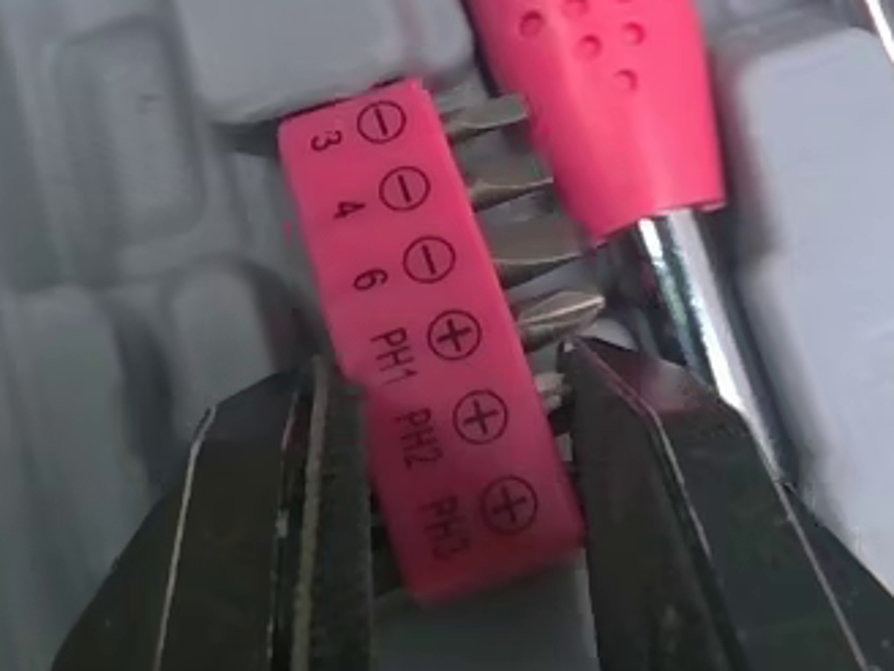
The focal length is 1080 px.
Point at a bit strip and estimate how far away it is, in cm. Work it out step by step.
Position in the image: (393, 238)
Edges: (354, 98), (501, 581)
Apparent size = √((501 − 354)² + (581 − 98)²) = 505 px
Real size ≈ 4.7 cm
Depth = focal length × real size ÷ apparent size = 1080 × 4.7 ÷ 505 = 10.1 cm
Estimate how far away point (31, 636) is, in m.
0.100
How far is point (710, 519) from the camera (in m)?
0.068
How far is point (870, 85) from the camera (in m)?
0.105
